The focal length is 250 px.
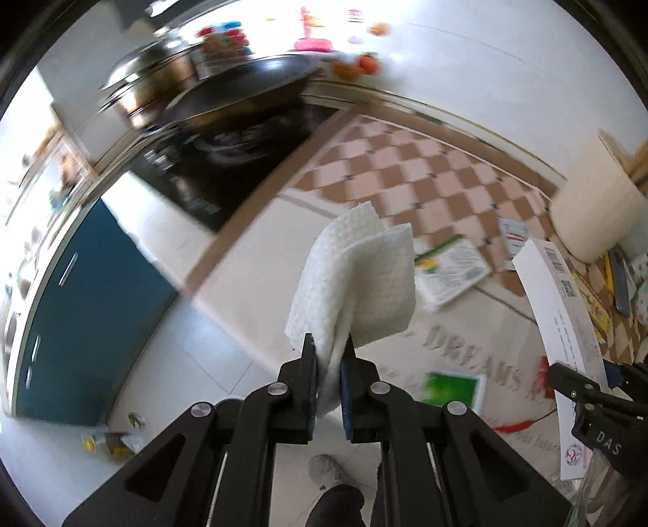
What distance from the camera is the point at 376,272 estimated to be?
11.6 cm

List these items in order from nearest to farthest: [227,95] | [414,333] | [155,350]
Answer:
[414,333] < [227,95] < [155,350]

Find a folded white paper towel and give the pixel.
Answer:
(357, 284)

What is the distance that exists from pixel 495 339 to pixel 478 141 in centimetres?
39.4

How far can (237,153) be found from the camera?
0.408m

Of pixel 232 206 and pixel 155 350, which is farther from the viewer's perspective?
pixel 155 350

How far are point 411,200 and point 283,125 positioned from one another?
0.274 meters

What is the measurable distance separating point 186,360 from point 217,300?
95.8 cm

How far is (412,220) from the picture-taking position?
33.1cm

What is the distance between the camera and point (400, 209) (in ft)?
1.119

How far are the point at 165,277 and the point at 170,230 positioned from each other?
0.816m

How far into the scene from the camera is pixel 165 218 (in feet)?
1.297

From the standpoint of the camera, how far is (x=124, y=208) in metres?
0.450

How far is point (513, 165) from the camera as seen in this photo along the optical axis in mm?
352

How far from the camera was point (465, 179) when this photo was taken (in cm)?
35.8

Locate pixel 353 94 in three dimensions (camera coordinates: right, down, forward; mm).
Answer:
(71, -430, 470)

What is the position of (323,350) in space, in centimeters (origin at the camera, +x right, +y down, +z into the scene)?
(0.0, 3.2, 10.0)

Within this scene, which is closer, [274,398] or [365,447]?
[274,398]
